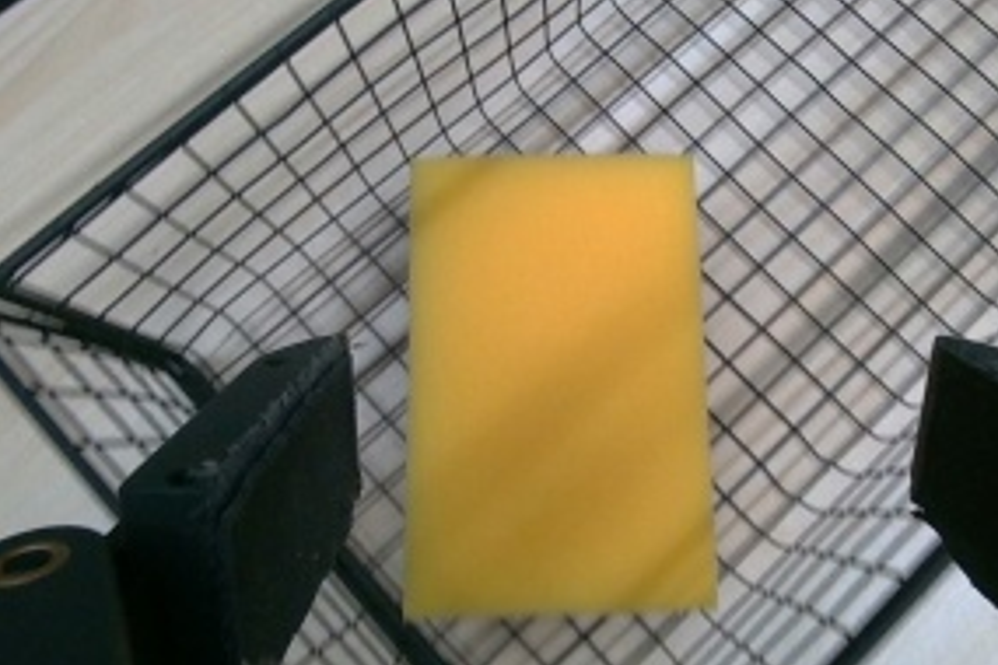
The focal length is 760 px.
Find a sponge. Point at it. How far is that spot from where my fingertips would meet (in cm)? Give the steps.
Where the fingertips would meet: at (635, 379), depth ~ 11.4 cm
Sponge: at (555, 386), depth ~ 17.3 cm
Forward = object depth - fingertip depth = 17.3 - 11.4 = 5.9 cm
Right of the fingertips ~ -1.3 cm
Down from the fingertips ~ 0.6 cm
Straight-line distance = sqrt(forward**2 + right**2 + down**2) = sqrt(5.9**2 + (-1.3)**2 + 0.6**2) = 6.1 cm
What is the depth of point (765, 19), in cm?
22.8
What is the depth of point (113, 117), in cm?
22.0
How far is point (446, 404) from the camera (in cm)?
17.2
